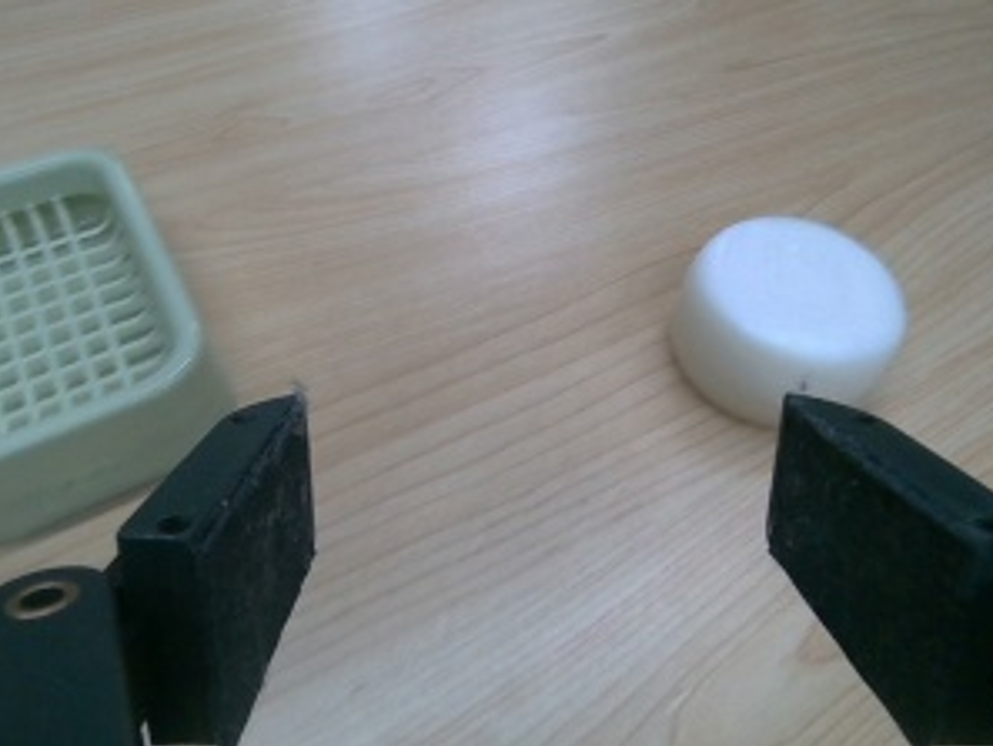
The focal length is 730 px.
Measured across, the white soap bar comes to 6 cm.
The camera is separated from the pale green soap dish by 21 cm.
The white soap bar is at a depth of 20 cm.
